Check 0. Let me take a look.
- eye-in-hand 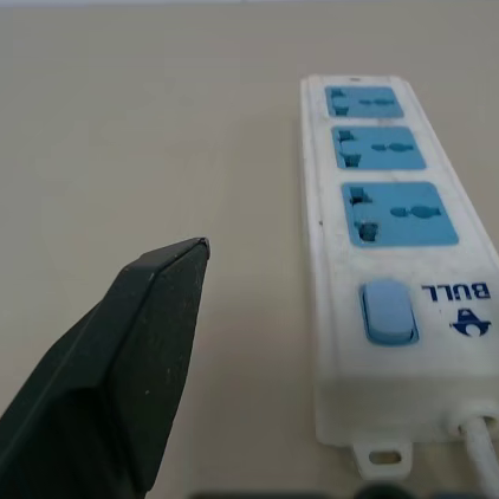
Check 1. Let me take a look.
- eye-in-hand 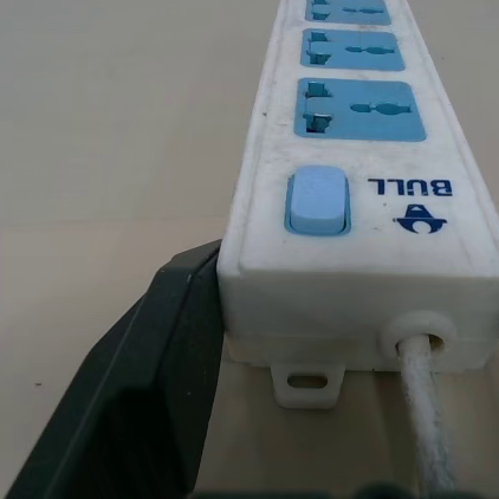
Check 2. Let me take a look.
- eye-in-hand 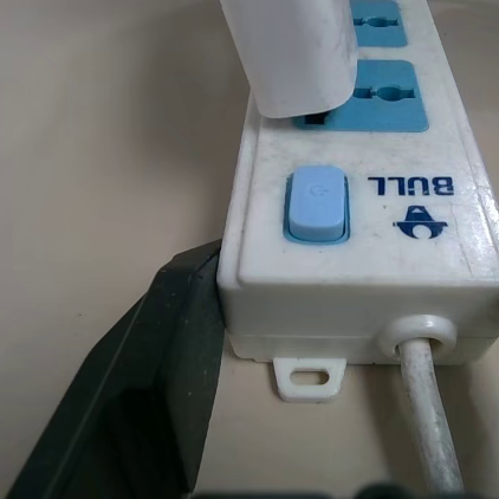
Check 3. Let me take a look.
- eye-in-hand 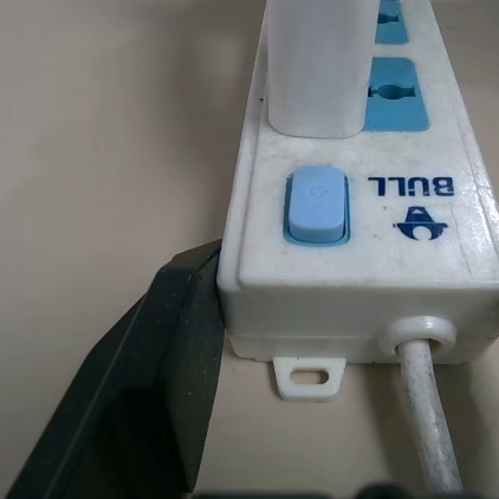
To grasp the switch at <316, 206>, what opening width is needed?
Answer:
About 12 millimeters, judging by the image.
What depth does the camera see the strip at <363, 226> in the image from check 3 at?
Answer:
It's 92 millimeters away.
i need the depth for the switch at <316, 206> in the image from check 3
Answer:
It's roughly 90 millimeters from the lens.
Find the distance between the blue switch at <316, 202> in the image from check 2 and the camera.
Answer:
The blue switch at <316, 202> in the image from check 2 sits about 91 millimeters away.
